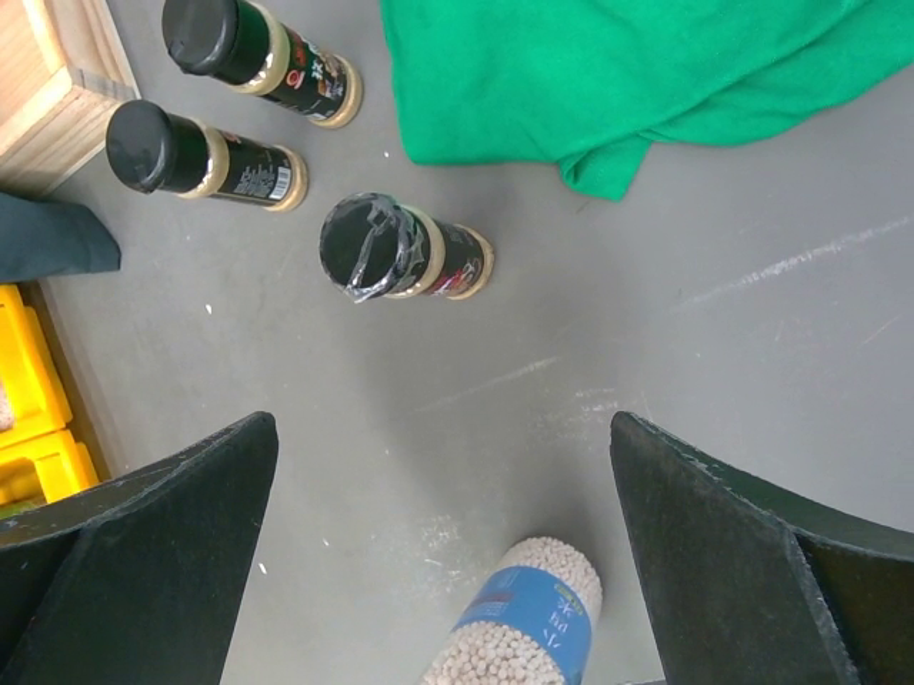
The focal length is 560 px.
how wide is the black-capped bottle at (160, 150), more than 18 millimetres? yes
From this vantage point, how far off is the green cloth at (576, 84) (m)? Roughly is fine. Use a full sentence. The range from the camera to the green cloth at (576, 84) is 0.26 metres.
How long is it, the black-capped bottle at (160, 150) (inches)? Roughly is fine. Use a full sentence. Tip to tip, the black-capped bottle at (160, 150) measures about 4 inches.
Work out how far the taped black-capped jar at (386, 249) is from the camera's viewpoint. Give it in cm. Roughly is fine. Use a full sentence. From the lens, the taped black-capped jar at (386, 249) is about 21 centimetres away.
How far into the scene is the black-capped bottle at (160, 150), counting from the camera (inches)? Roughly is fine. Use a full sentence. The black-capped bottle at (160, 150) sits 10 inches from the camera.
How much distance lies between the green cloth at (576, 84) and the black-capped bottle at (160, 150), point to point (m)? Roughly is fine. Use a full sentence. The vector from the green cloth at (576, 84) to the black-capped bottle at (160, 150) has a length of 0.19 metres.
